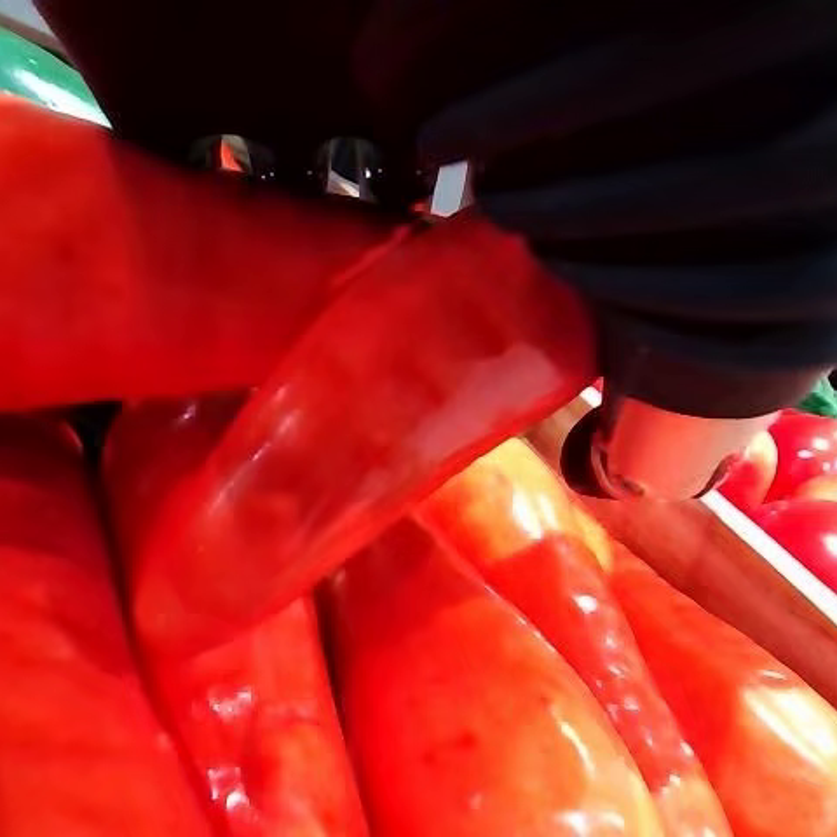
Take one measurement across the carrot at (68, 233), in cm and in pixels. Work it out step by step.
Actual span ≈ 3.0 cm
Edges: (35, 405), (90, 126)
Span in the image = sqrt((90 - 35)^2 + (405 - 126)^2) = 284 px
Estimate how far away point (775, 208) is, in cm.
3.8
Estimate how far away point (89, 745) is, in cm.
4.8
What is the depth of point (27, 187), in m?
0.050
